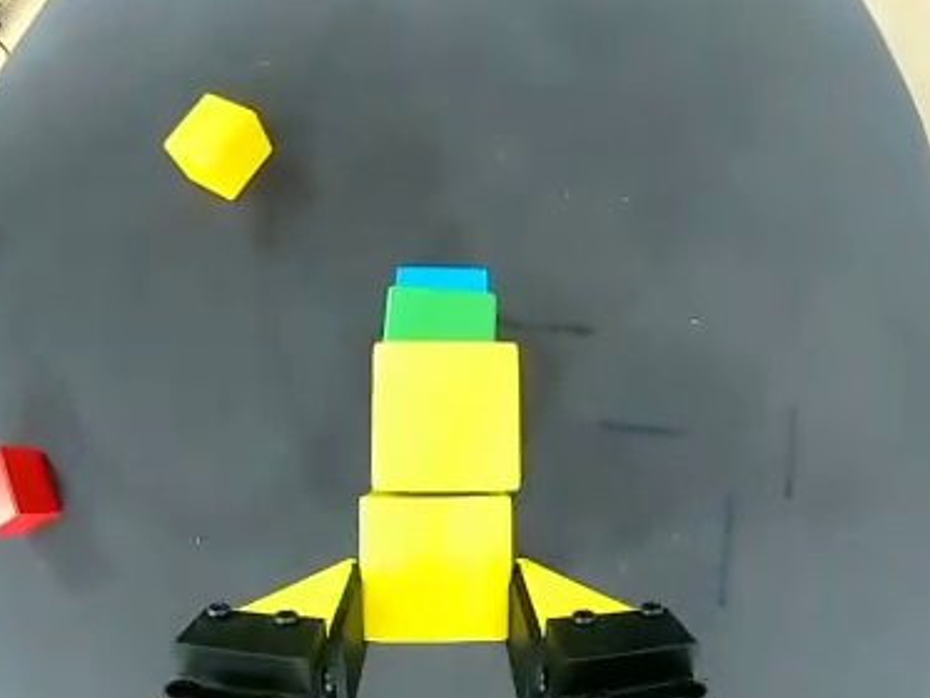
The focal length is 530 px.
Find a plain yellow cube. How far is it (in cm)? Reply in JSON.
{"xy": [220, 145], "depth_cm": 18.0}
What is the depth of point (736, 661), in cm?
17.7
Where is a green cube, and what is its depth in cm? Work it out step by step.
Position in the image: (420, 312)
Edge pixels: (387, 314), (494, 314)
Size in pixels = 494 - 387 = 107 px
Actual size ≈ 2.8 cm
Depth = focal length * actual size / size in pixels = 530 * 2.8 / 107 = 13.9 cm
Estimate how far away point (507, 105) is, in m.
0.219
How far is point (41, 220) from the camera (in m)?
0.201
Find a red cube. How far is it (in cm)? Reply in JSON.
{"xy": [8, 482], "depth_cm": 15.1}
